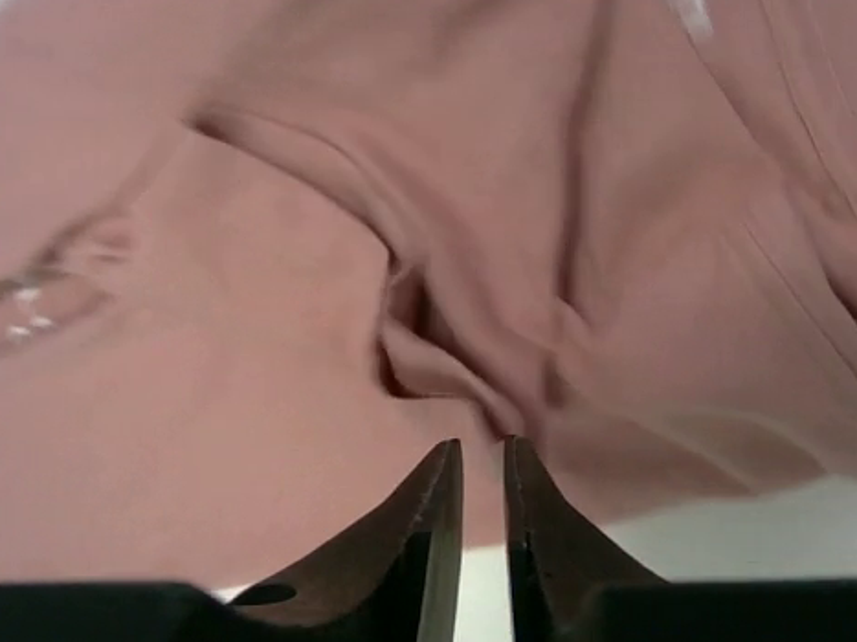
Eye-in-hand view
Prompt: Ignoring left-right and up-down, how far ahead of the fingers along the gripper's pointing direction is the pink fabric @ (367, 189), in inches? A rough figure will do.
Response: That'd be 4 in.

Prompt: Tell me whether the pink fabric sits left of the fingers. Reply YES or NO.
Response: YES.

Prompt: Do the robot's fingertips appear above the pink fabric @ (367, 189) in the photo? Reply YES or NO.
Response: NO.

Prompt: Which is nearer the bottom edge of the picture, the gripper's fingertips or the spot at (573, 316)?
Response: The gripper's fingertips are closer to the bottom edge than the spot at (573, 316).

